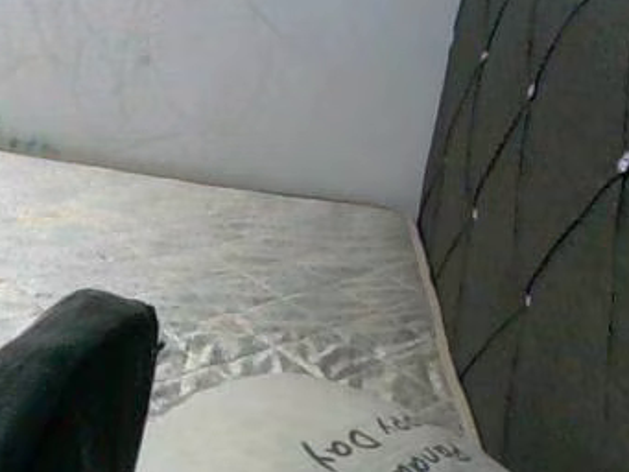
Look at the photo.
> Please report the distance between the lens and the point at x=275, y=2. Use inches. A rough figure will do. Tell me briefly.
Approximately 48 inches.
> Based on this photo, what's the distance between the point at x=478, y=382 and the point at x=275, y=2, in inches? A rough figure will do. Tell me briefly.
Somewhere around 29 inches.
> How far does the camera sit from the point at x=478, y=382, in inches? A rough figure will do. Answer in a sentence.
It's 29 inches away.
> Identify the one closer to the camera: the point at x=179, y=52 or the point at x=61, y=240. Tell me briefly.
Going with the point at x=61, y=240.
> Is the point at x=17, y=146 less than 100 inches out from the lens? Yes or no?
Yes
